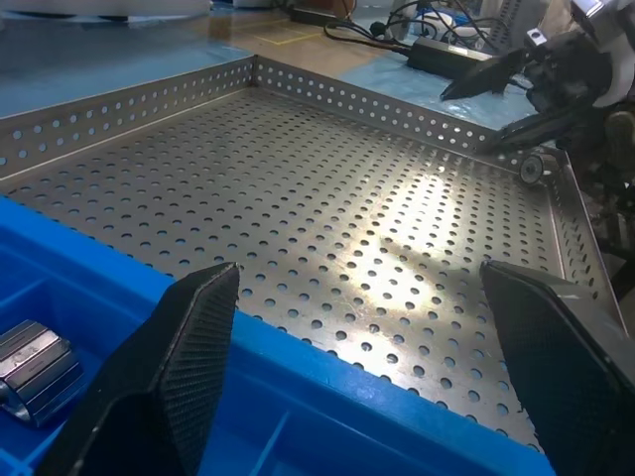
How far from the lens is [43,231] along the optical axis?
0.505 ft

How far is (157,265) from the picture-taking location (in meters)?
0.23

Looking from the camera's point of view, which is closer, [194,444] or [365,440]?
[194,444]

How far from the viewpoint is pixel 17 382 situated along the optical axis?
0.421ft

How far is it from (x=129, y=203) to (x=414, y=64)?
708mm

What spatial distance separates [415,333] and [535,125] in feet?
0.97

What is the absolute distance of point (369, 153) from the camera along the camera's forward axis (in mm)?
420

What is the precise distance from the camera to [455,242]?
12.32 inches

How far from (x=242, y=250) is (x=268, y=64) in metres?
0.36

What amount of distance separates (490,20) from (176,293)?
1.20 metres

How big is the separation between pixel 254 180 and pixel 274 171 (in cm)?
2.8

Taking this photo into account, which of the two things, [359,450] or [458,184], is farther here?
[458,184]

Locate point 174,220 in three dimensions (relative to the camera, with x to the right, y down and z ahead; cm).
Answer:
(-9.7, -1.3, 26.4)

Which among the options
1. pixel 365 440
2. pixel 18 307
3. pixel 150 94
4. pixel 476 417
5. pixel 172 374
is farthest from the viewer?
pixel 150 94

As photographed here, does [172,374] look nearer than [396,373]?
Yes

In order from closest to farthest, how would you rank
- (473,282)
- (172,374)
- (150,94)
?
(172,374), (473,282), (150,94)

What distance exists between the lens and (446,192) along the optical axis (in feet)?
1.26

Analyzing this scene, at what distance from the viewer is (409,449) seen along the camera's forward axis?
122 millimetres

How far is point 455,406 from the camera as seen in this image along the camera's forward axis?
19.3 centimetres

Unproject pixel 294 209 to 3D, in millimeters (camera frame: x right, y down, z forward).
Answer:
(-18, -23, 302)

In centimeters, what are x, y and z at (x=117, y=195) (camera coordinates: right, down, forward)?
(-14.2, -3.1, 27.4)

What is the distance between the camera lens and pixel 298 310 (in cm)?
22.1

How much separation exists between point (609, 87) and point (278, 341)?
0.36 meters
